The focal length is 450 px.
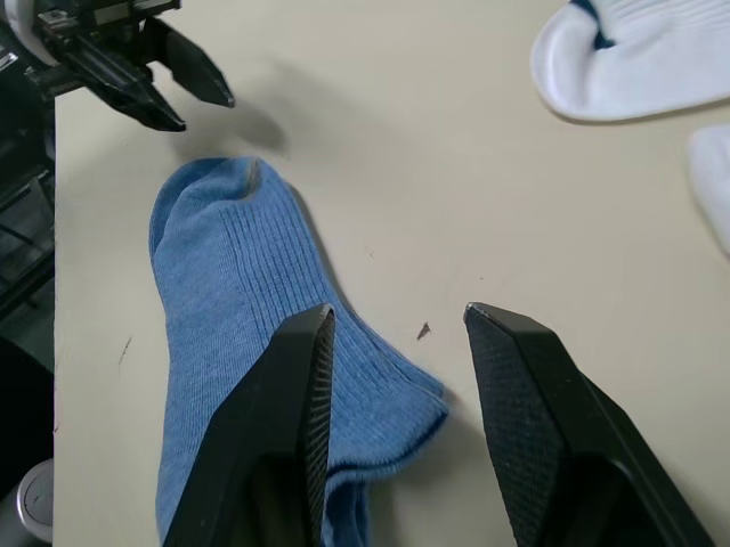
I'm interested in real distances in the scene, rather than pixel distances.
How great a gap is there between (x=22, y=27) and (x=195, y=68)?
0.274 feet

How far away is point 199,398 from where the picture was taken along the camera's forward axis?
6.60 inches

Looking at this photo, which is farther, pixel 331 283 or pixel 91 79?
pixel 91 79

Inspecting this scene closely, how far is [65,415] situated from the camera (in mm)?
202

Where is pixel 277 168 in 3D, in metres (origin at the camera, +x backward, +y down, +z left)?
(-0.247, -0.058, 0.047)

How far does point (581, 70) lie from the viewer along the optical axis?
0.661 feet

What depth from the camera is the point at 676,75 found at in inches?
7.00

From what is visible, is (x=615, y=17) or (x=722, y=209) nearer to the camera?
(x=722, y=209)

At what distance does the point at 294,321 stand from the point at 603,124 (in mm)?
162

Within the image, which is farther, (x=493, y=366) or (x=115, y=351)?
(x=115, y=351)

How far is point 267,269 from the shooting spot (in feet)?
0.62

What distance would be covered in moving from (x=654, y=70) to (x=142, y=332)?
25.7 cm

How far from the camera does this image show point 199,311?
0.19 meters

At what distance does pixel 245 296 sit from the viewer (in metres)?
0.18

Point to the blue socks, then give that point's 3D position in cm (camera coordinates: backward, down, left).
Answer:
[240, 307], at (-18.3, 1.4, 5.0)

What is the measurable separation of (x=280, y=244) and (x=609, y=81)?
0.16 m

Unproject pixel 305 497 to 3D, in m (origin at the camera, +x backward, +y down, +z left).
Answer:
(-0.062, 0.031, 0.008)

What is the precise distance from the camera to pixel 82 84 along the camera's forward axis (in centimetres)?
23.7
